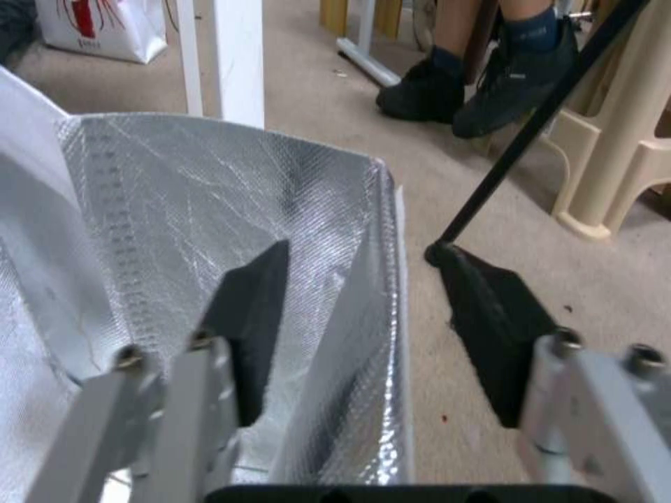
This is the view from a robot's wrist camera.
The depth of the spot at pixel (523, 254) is 0.624 meters.
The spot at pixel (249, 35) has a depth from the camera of 0.209 meters.
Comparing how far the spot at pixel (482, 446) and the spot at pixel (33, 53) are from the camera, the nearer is the spot at pixel (482, 446).
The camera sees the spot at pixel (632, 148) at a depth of 0.642 meters.
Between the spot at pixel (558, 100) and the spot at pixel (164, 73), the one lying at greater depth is the spot at pixel (164, 73).
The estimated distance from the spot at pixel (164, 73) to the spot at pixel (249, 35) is 1.021 meters.
